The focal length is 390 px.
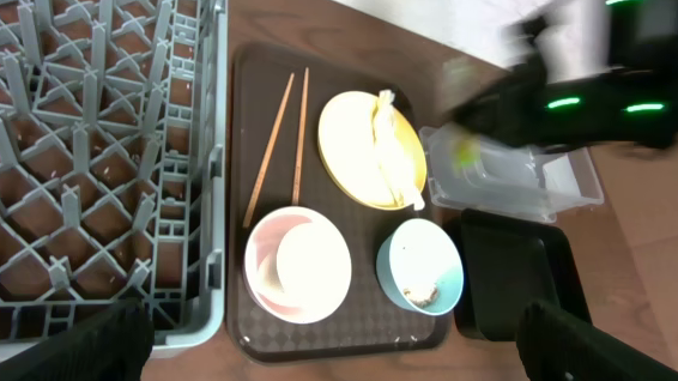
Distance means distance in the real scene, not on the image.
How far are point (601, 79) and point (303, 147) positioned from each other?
0.326 m

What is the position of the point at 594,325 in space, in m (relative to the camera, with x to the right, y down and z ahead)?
(0.463, 0.244, 0.713)

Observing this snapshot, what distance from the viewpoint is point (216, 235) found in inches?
12.35

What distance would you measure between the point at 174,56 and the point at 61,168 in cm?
17.6

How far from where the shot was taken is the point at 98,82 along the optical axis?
382 millimetres

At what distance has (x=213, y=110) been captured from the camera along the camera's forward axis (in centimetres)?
36.1

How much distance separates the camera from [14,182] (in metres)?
0.326

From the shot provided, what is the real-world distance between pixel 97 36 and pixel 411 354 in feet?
1.577

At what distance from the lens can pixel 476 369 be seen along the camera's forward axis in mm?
533

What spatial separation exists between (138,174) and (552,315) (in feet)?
1.236

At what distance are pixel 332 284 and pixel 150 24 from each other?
366mm

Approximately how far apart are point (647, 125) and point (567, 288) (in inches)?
18.16

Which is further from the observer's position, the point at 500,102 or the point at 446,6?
the point at 446,6

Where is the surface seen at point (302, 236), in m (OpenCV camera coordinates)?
(-0.036, 0.045, 0.381)

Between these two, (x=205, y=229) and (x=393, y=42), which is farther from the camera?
(x=393, y=42)

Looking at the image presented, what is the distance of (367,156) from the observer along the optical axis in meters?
0.562

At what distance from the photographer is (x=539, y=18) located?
0.379 meters

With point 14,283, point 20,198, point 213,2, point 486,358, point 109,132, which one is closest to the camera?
point 14,283

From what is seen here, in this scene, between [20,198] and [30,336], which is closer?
[30,336]

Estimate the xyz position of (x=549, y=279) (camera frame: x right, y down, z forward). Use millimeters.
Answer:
(365, 155, 684)

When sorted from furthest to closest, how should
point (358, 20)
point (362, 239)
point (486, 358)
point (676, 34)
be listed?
point (358, 20) > point (486, 358) > point (362, 239) > point (676, 34)

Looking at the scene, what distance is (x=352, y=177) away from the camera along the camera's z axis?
535 millimetres

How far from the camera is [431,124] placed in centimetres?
67.5
